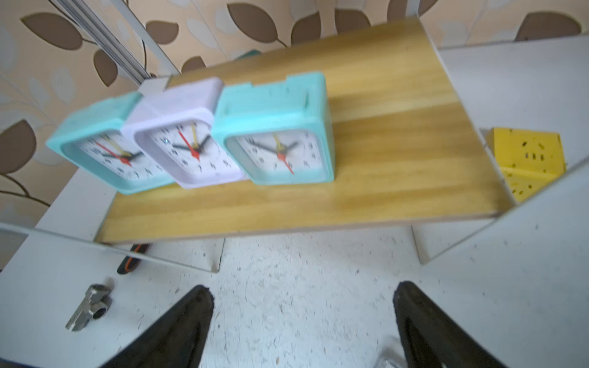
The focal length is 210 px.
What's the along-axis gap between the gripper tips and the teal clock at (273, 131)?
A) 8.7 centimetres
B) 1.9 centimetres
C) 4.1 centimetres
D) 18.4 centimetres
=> C)
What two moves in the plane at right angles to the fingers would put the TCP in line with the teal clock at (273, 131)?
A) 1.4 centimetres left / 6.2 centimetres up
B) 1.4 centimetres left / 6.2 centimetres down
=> A)
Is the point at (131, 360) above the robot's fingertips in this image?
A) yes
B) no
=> B)
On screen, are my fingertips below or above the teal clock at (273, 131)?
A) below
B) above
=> A)
